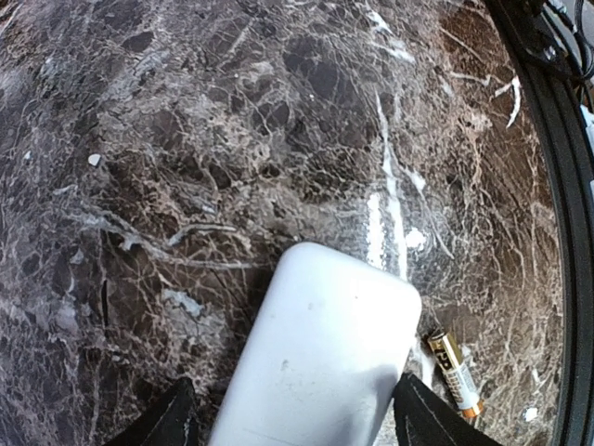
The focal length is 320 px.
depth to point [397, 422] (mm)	88
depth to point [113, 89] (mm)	125
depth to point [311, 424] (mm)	85
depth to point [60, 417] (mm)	88
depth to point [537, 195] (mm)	144
